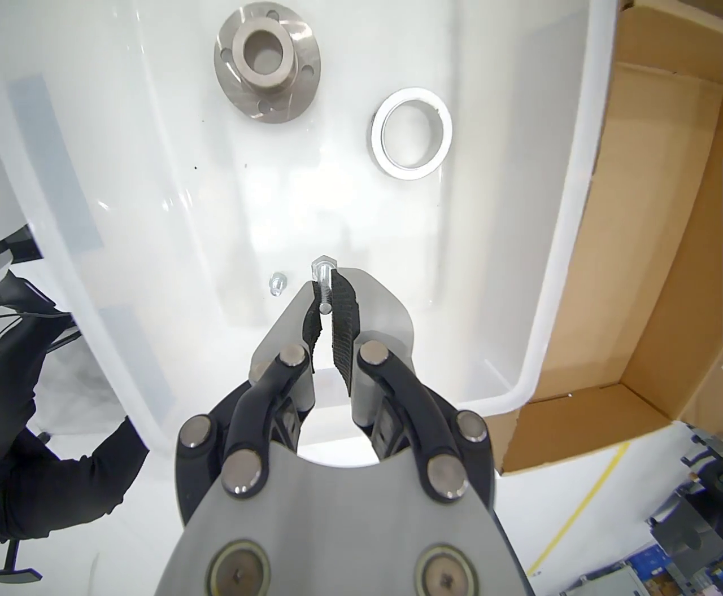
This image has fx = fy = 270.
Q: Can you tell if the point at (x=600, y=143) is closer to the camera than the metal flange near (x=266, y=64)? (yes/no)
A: No.
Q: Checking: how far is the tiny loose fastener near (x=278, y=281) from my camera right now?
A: 19.6 cm.
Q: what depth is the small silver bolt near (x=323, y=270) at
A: 12.9 cm.
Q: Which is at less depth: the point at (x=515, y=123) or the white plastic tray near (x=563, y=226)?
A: The white plastic tray near (x=563, y=226).
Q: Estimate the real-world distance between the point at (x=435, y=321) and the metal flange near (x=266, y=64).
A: 20.8 cm.
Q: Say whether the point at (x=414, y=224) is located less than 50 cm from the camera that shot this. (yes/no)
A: Yes.
